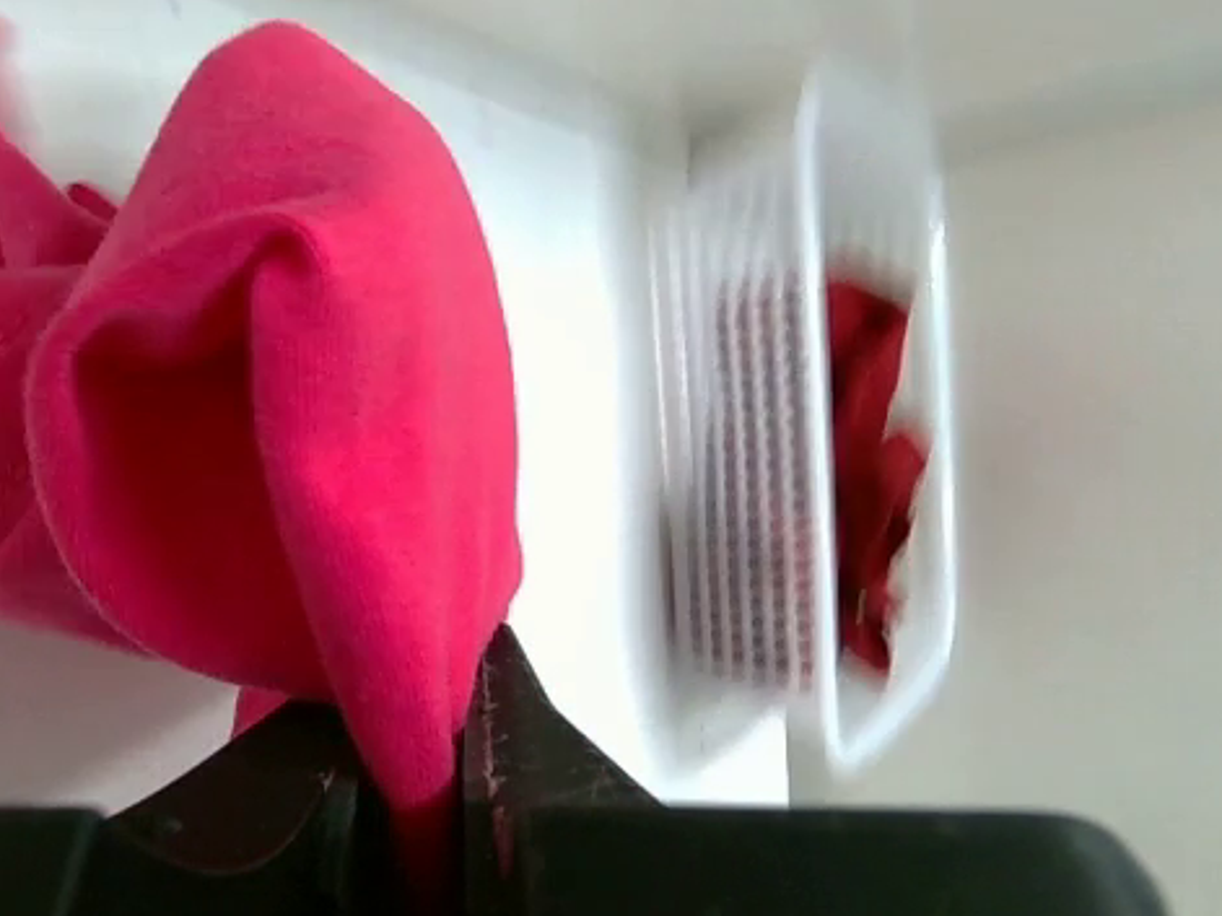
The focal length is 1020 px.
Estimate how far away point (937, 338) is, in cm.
68.1
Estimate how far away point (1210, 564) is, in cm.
61.8
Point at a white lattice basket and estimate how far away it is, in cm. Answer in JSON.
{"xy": [753, 491], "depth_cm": 53.8}
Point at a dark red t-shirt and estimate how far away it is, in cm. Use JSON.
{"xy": [862, 465], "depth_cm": 60.5}
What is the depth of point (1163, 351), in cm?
62.3
